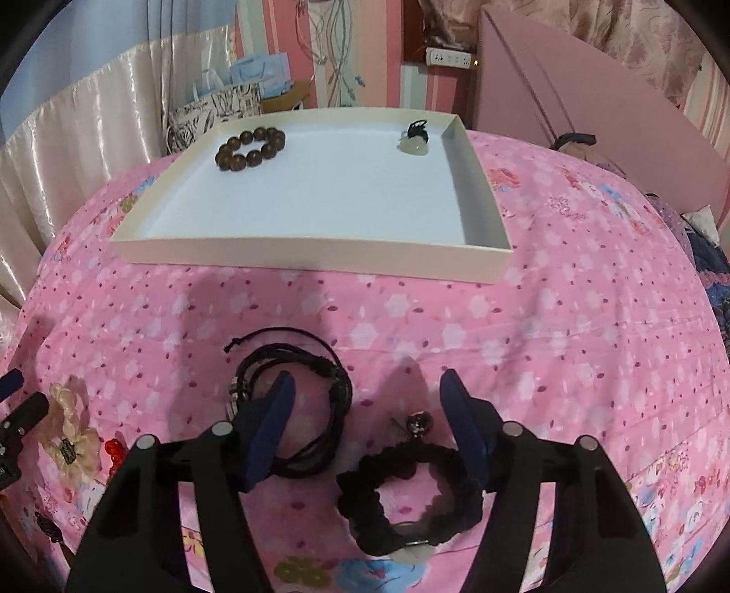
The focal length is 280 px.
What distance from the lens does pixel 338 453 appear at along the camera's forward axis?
0.12m

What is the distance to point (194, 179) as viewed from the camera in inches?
10.72

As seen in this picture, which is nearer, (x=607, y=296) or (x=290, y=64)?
(x=607, y=296)

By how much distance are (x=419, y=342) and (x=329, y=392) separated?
5.8 cm

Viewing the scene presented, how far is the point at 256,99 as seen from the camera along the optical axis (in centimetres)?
51.9

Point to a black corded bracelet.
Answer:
(301, 411)

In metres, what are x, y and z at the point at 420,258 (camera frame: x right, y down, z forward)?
(0.033, -0.025, 0.166)

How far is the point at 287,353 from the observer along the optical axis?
0.481ft

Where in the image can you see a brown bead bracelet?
[250, 148]

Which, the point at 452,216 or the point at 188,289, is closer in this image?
the point at 188,289

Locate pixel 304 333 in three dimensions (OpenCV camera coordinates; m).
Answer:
(-0.036, 0.020, 0.162)

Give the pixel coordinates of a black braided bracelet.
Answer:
[411, 502]

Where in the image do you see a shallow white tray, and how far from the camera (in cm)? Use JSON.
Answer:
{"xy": [315, 263], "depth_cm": 18.1}

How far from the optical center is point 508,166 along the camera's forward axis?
26.3 cm

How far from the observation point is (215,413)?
133 mm

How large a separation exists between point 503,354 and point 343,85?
0.97m

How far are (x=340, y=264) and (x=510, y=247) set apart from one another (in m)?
0.11

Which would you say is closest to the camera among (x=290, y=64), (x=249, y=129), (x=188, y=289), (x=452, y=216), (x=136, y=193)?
(x=188, y=289)

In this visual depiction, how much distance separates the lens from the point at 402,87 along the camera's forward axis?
752mm

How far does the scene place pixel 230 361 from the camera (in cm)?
15.2

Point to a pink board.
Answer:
(593, 105)
